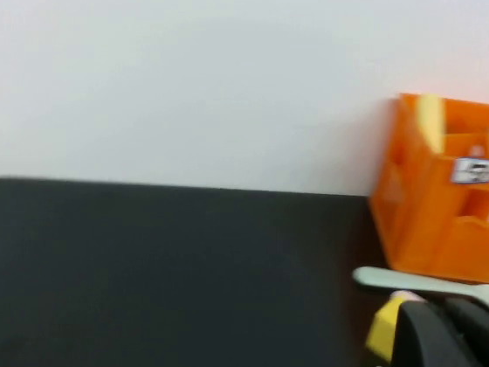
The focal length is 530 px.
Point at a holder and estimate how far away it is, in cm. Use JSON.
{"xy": [426, 215], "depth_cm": 45.3}
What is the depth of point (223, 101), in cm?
53.4
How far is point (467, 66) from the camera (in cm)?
53.0
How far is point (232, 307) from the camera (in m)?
0.434
